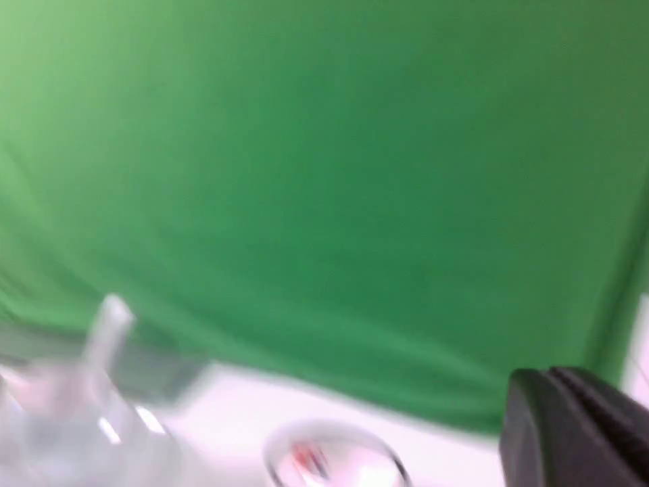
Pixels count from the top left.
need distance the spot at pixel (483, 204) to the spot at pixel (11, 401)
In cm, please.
About 50.1 cm, straight-line.
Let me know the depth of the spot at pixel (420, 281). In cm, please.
Roughly 65.7 cm from the viewpoint.
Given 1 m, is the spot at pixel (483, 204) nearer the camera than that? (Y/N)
Y
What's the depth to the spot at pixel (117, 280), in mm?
The camera is 749 mm from the spot at pixel (117, 280).
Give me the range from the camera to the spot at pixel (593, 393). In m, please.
0.097 m.
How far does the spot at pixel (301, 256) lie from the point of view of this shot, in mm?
The camera is 685 mm from the spot at pixel (301, 256).
